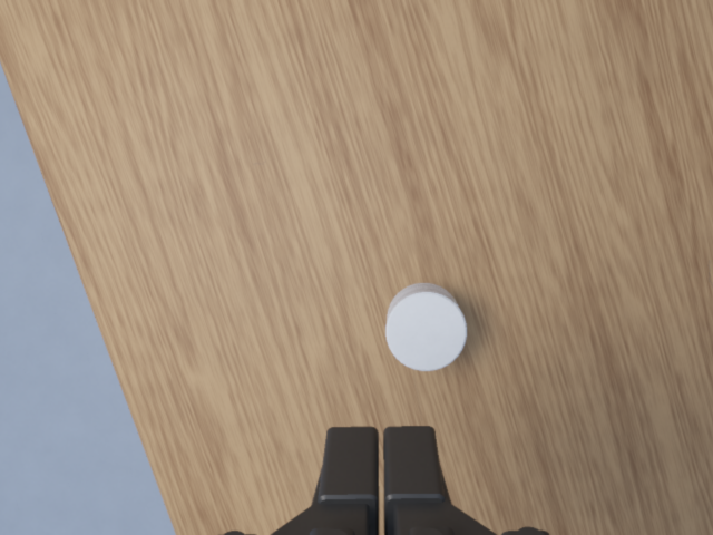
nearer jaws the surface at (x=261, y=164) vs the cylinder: The cylinder.
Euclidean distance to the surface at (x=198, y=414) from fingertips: 13.7 cm.
